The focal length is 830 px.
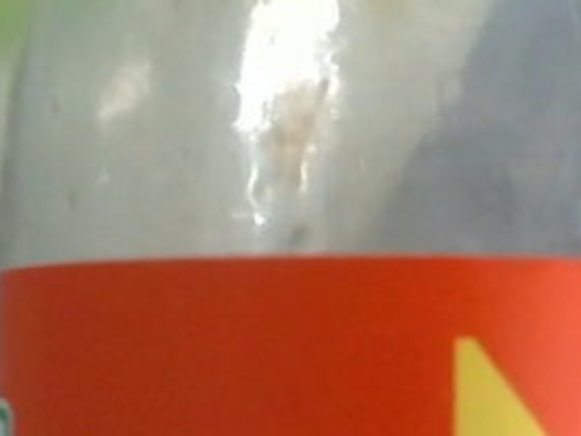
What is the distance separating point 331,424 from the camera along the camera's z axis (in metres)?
0.044

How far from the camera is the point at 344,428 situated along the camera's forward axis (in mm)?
44

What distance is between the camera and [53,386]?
0.172ft

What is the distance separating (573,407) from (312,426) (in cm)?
1.5

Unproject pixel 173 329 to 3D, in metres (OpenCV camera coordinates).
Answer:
(-0.007, 0.006, 0.047)

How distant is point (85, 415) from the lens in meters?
0.050

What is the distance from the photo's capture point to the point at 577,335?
0.146ft

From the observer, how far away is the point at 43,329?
0.054m

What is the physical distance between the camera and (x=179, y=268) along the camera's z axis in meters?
0.048

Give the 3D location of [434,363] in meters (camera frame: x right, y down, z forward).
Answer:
(0.008, 0.008, 0.044)

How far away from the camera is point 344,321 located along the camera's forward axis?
0.045 meters

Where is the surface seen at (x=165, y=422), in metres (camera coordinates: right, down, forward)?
(-0.007, 0.012, 0.047)

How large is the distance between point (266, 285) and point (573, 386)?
1.8cm

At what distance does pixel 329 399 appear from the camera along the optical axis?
0.145ft
